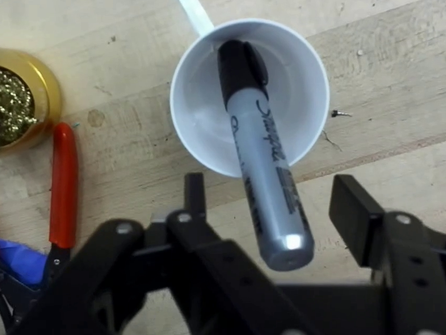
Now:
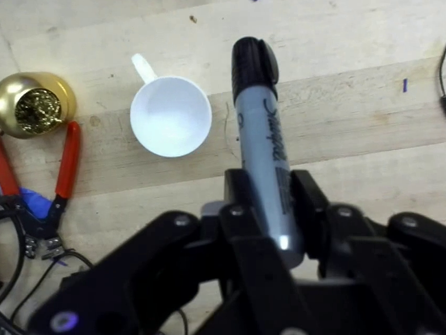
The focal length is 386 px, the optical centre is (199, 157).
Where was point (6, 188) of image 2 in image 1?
out of view
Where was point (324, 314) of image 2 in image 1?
on the gripper
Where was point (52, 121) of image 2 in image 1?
[21, 123]
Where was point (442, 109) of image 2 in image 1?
out of view
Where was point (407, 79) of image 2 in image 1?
out of view
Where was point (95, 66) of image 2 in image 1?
[84, 27]
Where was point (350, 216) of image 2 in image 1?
on the gripper
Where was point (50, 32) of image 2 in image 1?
out of view
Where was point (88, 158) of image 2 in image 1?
[94, 180]
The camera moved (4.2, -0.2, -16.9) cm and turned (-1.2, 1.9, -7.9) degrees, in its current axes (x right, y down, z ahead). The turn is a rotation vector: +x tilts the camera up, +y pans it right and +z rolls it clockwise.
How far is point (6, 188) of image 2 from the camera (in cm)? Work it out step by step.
Same point in image 1: out of view, so can't triangulate
Depth ≈ 43.8 cm
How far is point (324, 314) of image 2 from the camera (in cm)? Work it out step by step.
Same point in image 1: it moves with the camera, so can't triangulate
Depth ≈ 8.6 cm
